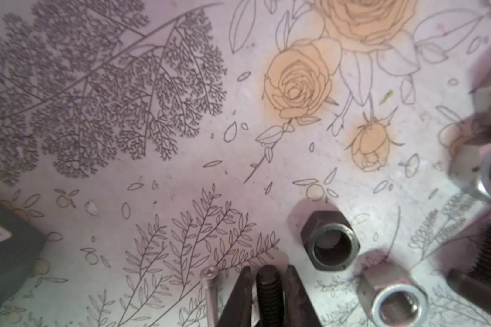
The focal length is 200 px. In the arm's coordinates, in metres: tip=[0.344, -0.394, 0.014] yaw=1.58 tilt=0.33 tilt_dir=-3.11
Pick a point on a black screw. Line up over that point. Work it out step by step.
Black screw: at (270, 297)
Spot straight below the gripper: (271, 272)
Offset right in the picture ≈ -0.001 m
Offset up in the picture ≈ -0.002 m
Picture right, in the arm's axes = (cos(yaw), sin(yaw)) = (cos(1.58), sin(1.58)) = (-0.009, 1.000)
Picture up, in the arm's axes = (-sin(yaw), cos(yaw)) = (-1.000, -0.009)
Move = offset right * picture right + offset up * picture up = -0.001 * (-0.009, 1.000) + (-0.002) * (-1.000, -0.009) = (0.002, -0.001) m
Target = tip + move = (0.344, -0.394) + (0.002, -0.001) = (0.346, -0.395) m
Distance to move = sqrt(0.002^2 + (-0.001)^2) = 0.002 m
Lined up already (within 0.02 m)? 0.002 < 0.02, so yes
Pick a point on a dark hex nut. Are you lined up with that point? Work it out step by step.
Dark hex nut: at (331, 243)
Spot straight below the gripper: (271, 272)
Offset right in the picture ≈ 0.026 m
Offset up in the picture ≈ 0.016 m
Picture right, in the arm's axes = (cos(yaw), sin(yaw)) = (cos(1.58), sin(1.58)) = (-0.009, 1.000)
Picture up, in the arm's axes = (-sin(yaw), cos(yaw)) = (-1.000, -0.009)
Move = offset right * picture right + offset up * picture up = 0.026 * (-0.009, 1.000) + 0.016 * (-1.000, -0.009) = (-0.016, 0.026) m
Target = tip + move = (0.344, -0.394) + (-0.016, 0.026) = (0.328, -0.368) m
Distance to move = sqrt((-0.016)^2 + 0.026^2) = 0.031 m
Lined up (within 0.02 m)? 0.031 >= 0.02, so no
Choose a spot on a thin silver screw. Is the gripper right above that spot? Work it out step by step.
Thin silver screw: at (211, 297)
Spot straight below the gripper: (271, 272)
Offset right in the picture ≈ -0.028 m
Offset up in the picture ≈ -0.011 m
Picture right, in the arm's axes = (cos(yaw), sin(yaw)) = (cos(1.58), sin(1.58)) = (-0.009, 1.000)
Picture up, in the arm's axes = (-sin(yaw), cos(yaw)) = (-1.000, -0.009)
Move = offset right * picture right + offset up * picture up = -0.028 * (-0.009, 1.000) + (-0.011) * (-1.000, -0.009) = (0.011, -0.028) m
Target = tip + move = (0.344, -0.394) + (0.011, -0.028) = (0.355, -0.422) m
Distance to move = sqrt(0.011^2 + (-0.028)^2) = 0.030 m
Lined up (within 0.02 m)? 0.030 >= 0.02, so no
